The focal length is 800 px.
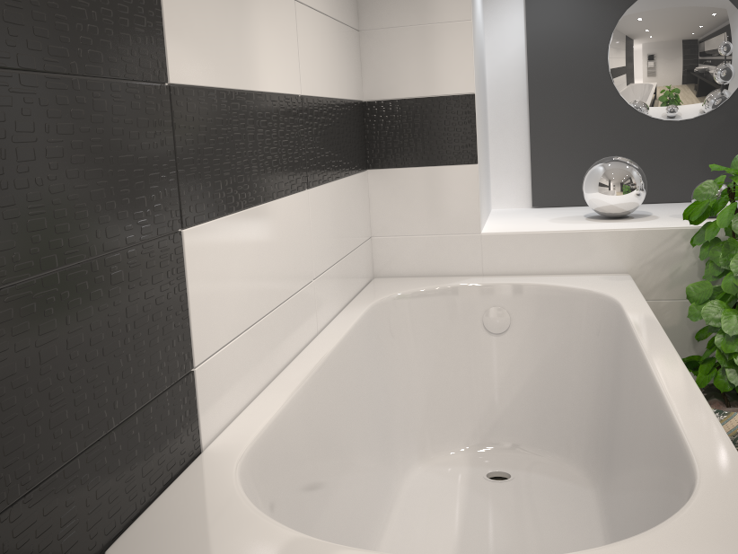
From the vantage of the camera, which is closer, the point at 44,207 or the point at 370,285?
the point at 44,207

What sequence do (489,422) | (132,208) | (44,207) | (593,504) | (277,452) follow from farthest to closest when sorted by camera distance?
1. (489,422)
2. (593,504)
3. (277,452)
4. (132,208)
5. (44,207)

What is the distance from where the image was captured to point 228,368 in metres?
1.76

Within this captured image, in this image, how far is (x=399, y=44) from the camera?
3.13m

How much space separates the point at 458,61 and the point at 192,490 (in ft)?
7.12

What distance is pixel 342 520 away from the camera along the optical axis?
2.19 meters

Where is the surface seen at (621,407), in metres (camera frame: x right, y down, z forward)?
(0.75, 0.39, 2.44)

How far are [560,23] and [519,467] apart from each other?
2.09 meters

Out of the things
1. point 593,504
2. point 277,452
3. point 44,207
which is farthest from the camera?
point 593,504

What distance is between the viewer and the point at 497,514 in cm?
263

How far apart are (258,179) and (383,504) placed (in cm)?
122

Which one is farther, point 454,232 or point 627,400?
point 454,232

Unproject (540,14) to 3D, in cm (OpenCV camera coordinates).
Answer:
(82, -125, 377)

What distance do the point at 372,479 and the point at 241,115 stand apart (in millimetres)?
1268

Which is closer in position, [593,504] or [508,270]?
[593,504]

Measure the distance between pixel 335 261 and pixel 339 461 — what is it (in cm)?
73

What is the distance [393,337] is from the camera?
117 inches

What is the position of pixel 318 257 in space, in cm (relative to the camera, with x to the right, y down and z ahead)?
(-16, -6, 250)

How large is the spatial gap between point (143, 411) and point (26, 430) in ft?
1.06

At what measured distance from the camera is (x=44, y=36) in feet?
3.60

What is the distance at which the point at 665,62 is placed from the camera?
3658 mm

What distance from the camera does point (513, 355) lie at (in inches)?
122

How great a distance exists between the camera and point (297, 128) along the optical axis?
230cm
